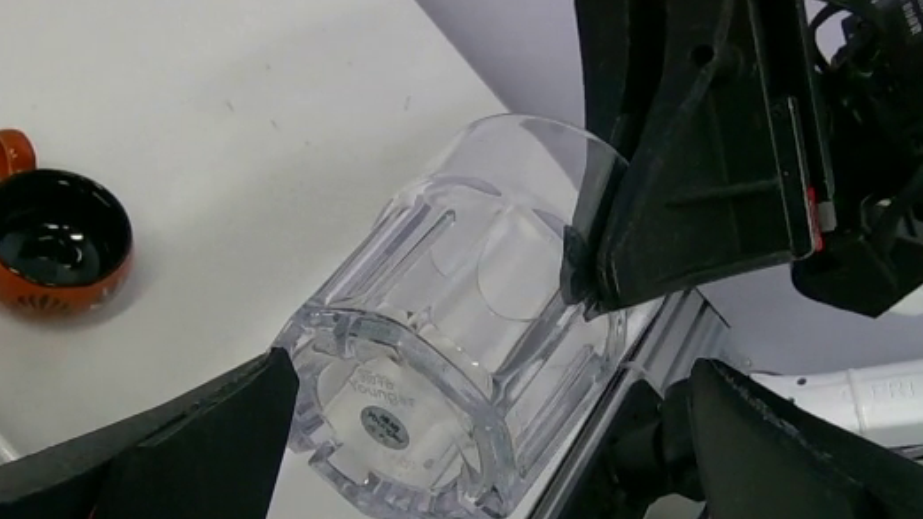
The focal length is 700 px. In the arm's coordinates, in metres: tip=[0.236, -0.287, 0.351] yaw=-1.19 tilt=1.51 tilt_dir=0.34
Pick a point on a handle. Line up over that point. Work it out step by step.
Handle: at (11, 149)
Spot straight below the gripper: (490, 370)
Offset right in the picture ≈ -0.143 m
Offset up in the picture ≈ 0.204 m
Picture right, in the arm's axes = (cos(yaw), sin(yaw)) = (cos(-1.19), sin(-1.19)) = (0.372, -0.928)
Picture up, in the arm's axes = (-sin(yaw), cos(yaw)) = (0.928, 0.372)
Move = offset right × picture right + offset up × picture up = -0.143 × (0.372, -0.928) + 0.204 × (0.928, 0.372) = (0.136, 0.209) m
Goal = tip + move = (0.236, -0.287) + (0.136, 0.209) = (0.372, -0.078) m
Distance to move = √(0.136² + 0.209²) = 0.249 m
Lined up before moving (within 0.02 m)? 0.249 ≥ 0.02, so no
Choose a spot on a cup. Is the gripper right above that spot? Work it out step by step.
Cup: at (46, 238)
Spot straight below the gripper: (490, 370)
Offset right in the picture ≈ -0.112 m
Offset up in the picture ≈ 0.181 m
Picture right, in the arm's axes = (cos(yaw), sin(yaw)) = (cos(-1.19), sin(-1.19)) = (0.372, -0.928)
Picture up, in the arm's axes = (-sin(yaw), cos(yaw)) = (0.928, 0.372)
Move = offset right × picture right + offset up × picture up = -0.112 × (0.372, -0.928) + 0.181 × (0.928, 0.372) = (0.126, 0.171) m
Goal = tip + move = (0.236, -0.287) + (0.126, 0.171) = (0.362, -0.116) m
Distance to move = √(0.126² + 0.171²) = 0.212 m
Lined up (within 0.02 m)? 0.212 ≥ 0.02, so no
